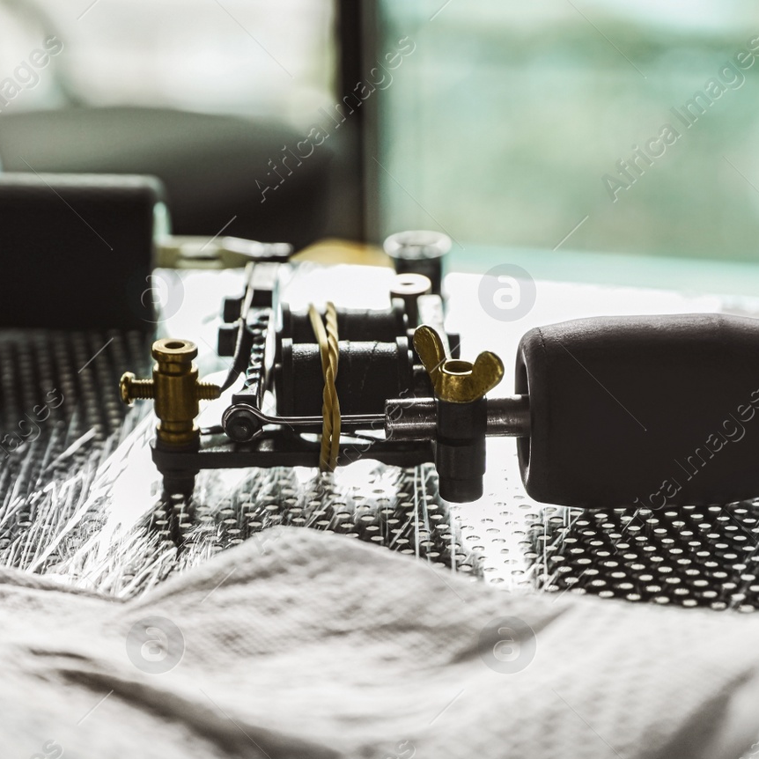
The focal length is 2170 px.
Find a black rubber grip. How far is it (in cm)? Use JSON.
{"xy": [669, 410], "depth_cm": 37.4}
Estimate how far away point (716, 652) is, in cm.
31.8
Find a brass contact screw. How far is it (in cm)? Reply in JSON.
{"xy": [172, 392], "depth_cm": 39.6}
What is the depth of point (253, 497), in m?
0.400
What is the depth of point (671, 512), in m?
0.387
